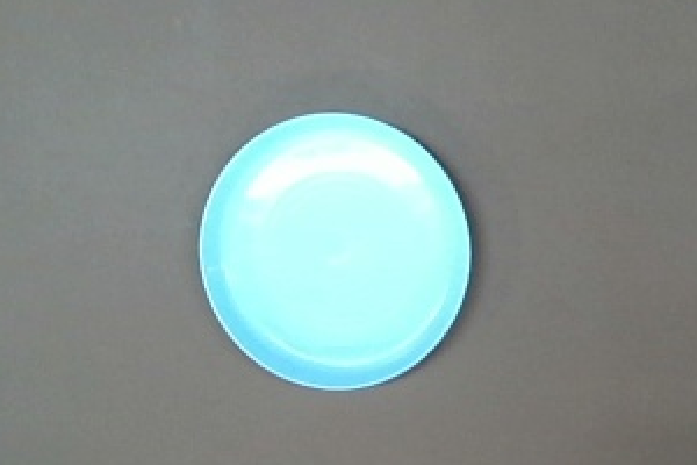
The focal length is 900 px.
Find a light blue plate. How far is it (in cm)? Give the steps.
Position in the image: (335, 247)
Opposite edges: (335, 115), (335, 389)
Size in pixels = 389 - 115 = 274 px
Physical size ≈ 18.4 cm
Distance = focal length * physical size / size in pixels = 900 * 18.4 / 274 = 60.4 cm
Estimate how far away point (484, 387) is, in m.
0.628
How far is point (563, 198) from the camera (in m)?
0.605
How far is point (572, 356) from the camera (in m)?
0.620
